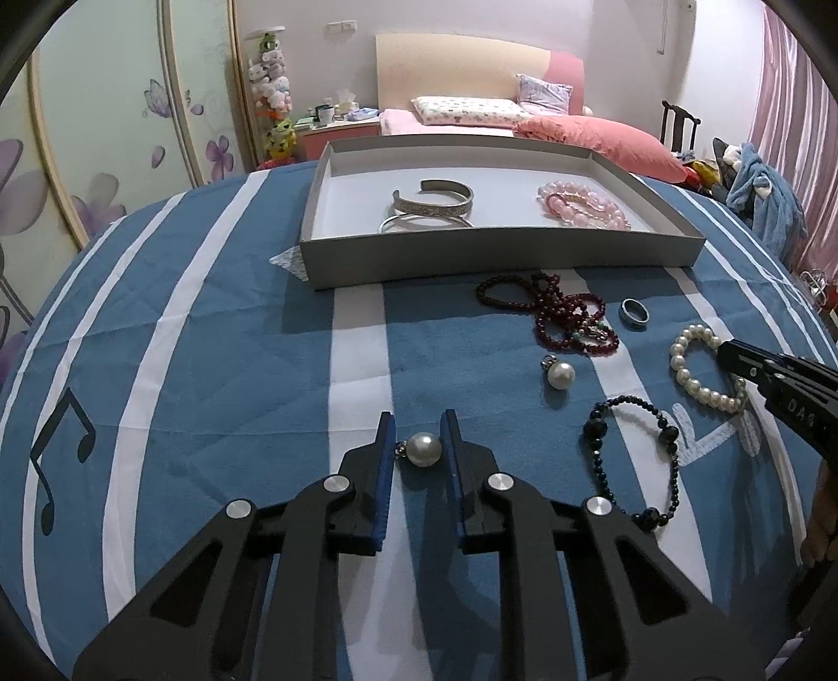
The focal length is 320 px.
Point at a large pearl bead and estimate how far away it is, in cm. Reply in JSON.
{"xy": [423, 450], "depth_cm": 11.5}
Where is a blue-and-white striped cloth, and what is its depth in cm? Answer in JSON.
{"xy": [219, 379], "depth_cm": 14.1}
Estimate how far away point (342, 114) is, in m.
1.551
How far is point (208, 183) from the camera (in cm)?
118.3
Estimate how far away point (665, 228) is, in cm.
23.8
